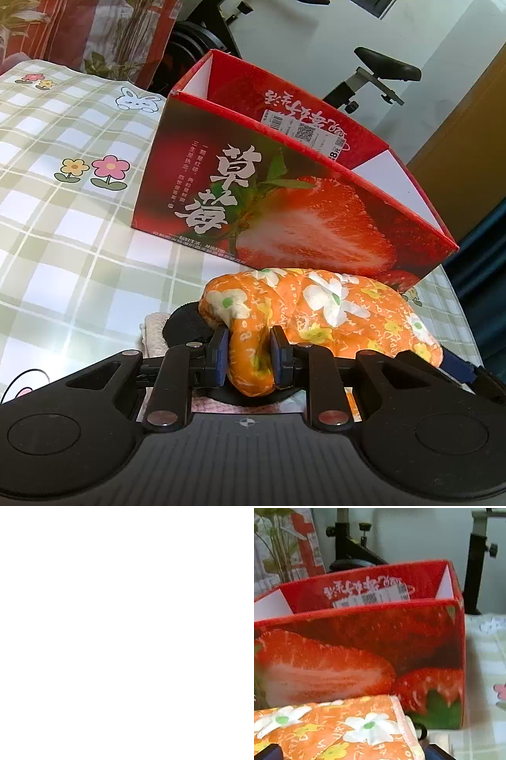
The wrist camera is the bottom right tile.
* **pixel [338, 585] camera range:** 0.451 m.
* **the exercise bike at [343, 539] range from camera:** 1.170 m.
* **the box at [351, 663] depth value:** 0.239 m.
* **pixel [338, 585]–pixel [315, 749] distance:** 0.344 m.
